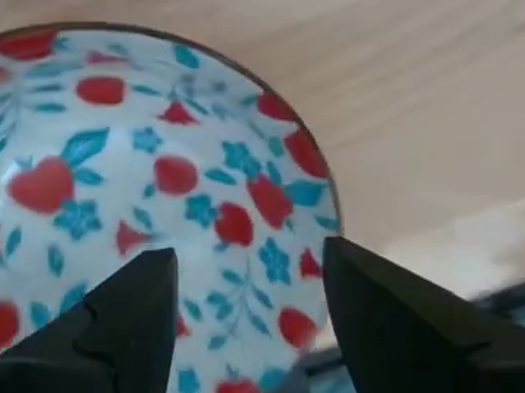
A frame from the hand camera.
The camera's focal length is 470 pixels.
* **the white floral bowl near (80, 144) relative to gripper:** 0.049 meters left; 0.013 meters up; 0.046 meters forward.
